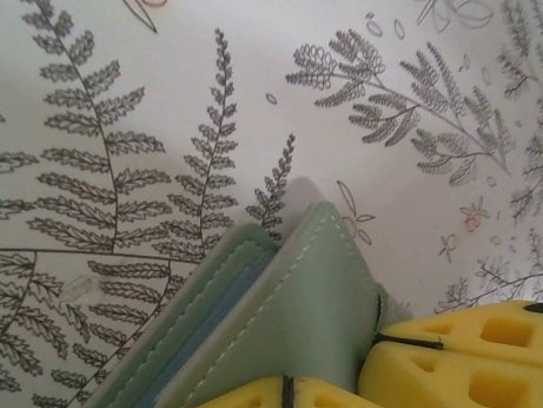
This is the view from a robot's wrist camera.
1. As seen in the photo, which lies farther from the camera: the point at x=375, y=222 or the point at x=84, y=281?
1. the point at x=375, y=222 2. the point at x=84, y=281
1
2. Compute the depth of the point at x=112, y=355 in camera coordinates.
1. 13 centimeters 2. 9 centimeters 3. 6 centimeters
2
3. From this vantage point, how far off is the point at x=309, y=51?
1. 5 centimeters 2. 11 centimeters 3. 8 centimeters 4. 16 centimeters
2
